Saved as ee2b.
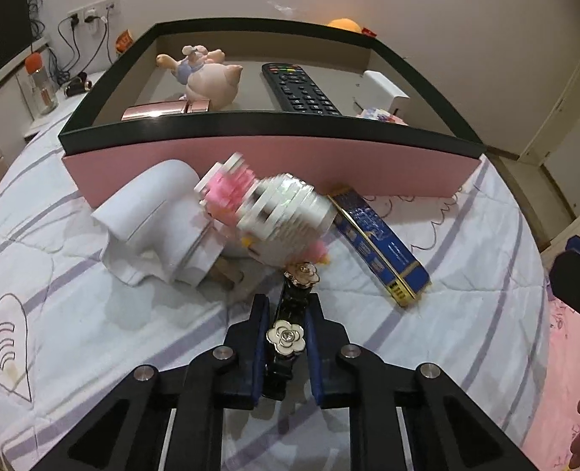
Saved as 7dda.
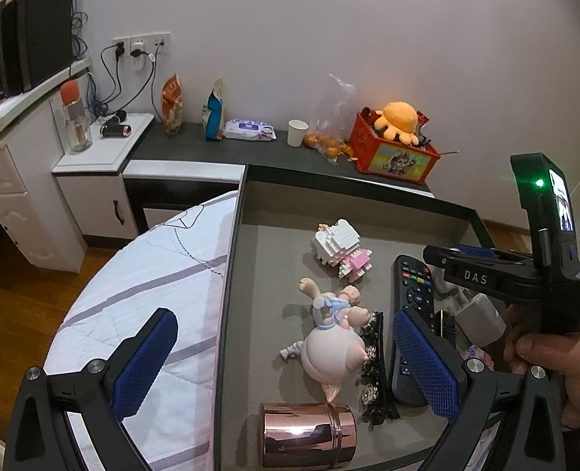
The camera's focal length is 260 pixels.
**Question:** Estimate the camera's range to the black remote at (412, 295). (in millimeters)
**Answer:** 215mm

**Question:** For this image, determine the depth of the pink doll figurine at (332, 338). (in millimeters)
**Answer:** 143mm

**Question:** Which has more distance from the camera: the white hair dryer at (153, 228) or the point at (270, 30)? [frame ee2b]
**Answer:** the point at (270, 30)

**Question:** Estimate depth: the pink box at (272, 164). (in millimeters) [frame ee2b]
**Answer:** 137mm

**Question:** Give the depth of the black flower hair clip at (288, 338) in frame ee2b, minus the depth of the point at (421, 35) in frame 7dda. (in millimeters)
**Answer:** -607mm

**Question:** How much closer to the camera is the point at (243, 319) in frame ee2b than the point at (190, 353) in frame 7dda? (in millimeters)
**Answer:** 45mm

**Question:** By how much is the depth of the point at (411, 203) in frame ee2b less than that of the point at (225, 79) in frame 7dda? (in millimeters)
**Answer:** 657mm

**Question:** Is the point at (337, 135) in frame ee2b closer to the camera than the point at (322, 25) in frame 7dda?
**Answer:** yep

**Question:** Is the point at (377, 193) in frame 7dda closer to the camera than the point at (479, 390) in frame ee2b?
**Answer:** nope

